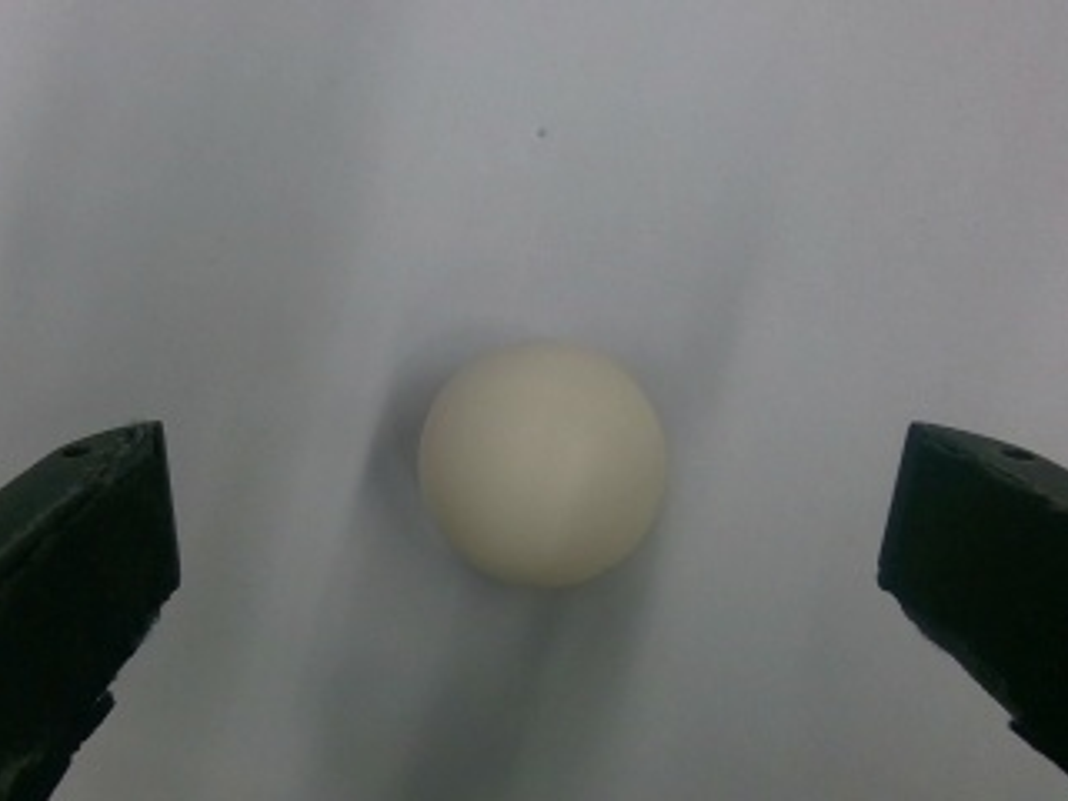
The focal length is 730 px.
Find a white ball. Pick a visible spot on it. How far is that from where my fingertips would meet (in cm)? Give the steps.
Where the fingertips would meet: at (529, 442), depth ≈ 11.2 cm
White ball: at (545, 438), depth ≈ 10.1 cm
Ahead = object depth − fingertip depth = 10.1 − 11.2 = -1.1 cm
Right of the fingertips ≈ 0.1 cm
Down from the fingertips ≈ -0.1 cm
Straight-line distance = √(ahead² + right² + down²) = √((-1.1)² + 0.1² + (-0.1)²) = 1.1 cm
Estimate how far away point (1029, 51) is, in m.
0.128
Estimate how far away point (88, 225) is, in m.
0.140
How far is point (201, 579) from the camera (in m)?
0.143
